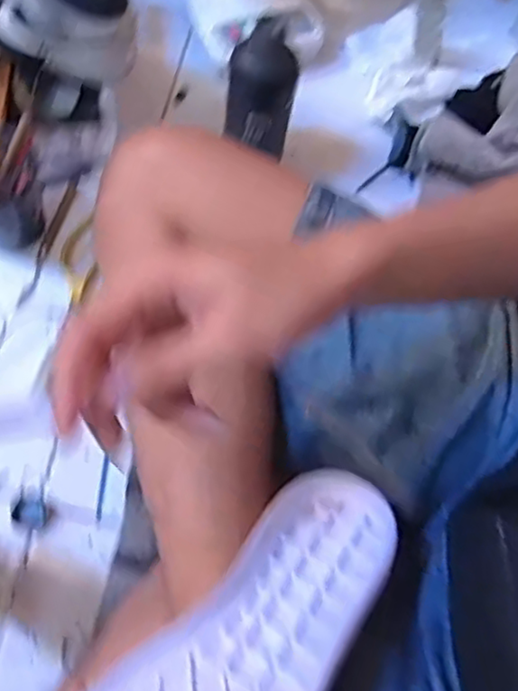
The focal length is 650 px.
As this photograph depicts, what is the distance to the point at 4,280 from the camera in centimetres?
62.6

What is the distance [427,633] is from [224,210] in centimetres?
30.3

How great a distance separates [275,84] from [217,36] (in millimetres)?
164

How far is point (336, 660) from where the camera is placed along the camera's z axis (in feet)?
1.25

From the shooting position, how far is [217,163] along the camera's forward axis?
1.509 feet

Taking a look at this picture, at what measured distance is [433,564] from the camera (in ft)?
1.49

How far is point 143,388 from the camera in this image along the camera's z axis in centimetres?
28.3

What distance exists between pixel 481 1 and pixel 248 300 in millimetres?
751

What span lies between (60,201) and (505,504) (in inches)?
19.87

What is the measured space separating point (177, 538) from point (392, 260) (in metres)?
0.23

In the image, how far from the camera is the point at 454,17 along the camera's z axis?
32.60 inches

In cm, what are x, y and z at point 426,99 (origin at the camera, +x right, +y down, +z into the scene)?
(18.4, -28.0, 72.6)

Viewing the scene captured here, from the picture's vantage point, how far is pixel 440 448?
451mm

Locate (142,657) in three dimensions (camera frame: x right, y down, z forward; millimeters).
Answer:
(-68, 172, 384)

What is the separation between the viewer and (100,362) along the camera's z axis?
27.5cm

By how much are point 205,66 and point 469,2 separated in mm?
375

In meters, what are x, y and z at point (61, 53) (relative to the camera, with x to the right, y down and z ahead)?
(-0.185, -0.273, 0.567)

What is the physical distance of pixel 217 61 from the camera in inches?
27.85
